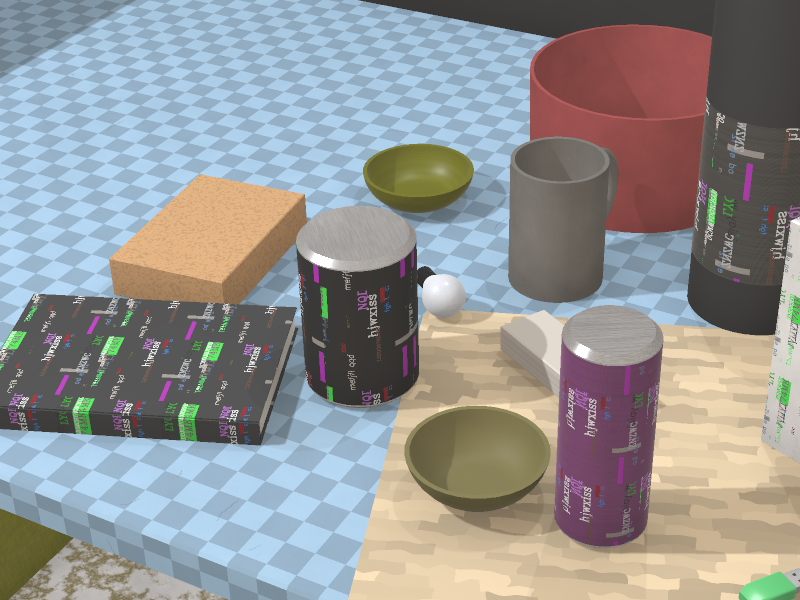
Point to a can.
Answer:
[359,305]

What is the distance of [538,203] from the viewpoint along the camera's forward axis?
40.23 inches

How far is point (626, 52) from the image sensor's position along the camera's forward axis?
48.52 inches

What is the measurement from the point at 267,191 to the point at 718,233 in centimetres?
34.1

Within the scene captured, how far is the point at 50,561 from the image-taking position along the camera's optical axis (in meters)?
2.01

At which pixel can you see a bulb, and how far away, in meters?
[441, 293], 1.029 meters

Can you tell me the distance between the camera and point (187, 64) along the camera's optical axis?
1.41 metres

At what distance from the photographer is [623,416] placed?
0.80 m

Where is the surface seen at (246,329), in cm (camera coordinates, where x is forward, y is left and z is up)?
(101.1, 10.2, -2.0)

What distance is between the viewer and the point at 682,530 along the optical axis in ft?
2.83

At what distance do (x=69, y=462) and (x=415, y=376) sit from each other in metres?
0.22

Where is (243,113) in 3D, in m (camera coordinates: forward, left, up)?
(1.319, 0.136, 0.162)

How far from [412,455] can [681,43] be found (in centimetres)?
49.1

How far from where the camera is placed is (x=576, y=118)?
110.4 centimetres

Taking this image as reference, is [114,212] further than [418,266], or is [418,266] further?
[114,212]

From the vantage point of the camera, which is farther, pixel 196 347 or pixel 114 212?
pixel 114 212

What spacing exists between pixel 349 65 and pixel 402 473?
22.92 inches

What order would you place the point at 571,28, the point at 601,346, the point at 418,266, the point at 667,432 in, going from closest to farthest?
1. the point at 601,346
2. the point at 667,432
3. the point at 418,266
4. the point at 571,28

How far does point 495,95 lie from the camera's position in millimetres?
1337
